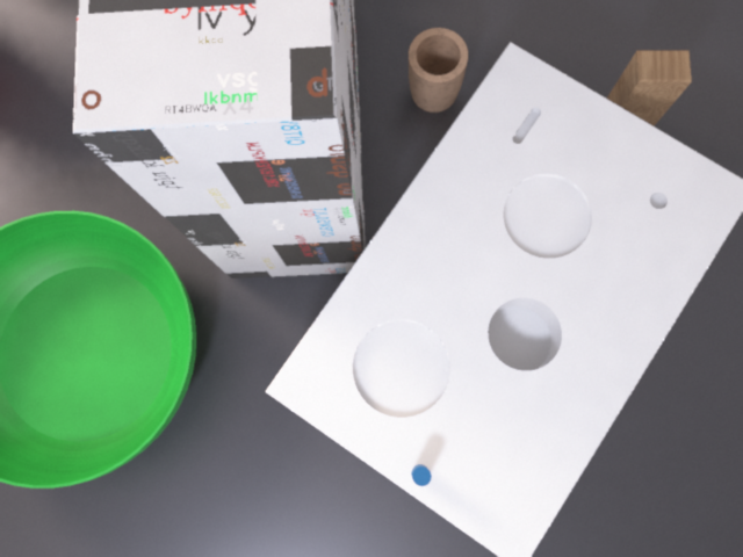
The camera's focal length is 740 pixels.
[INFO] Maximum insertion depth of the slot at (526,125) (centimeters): 0.5 cm
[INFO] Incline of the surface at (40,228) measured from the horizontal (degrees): 76°
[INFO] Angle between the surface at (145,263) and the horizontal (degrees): 49°
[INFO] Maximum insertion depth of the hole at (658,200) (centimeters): 0.4 cm
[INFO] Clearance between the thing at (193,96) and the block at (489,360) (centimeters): 0.5 cm
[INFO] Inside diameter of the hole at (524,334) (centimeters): 3.3 cm
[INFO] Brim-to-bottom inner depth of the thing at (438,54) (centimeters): 3.9 cm
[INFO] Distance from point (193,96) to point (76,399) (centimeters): 25.1 cm
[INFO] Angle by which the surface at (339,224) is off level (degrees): 90°
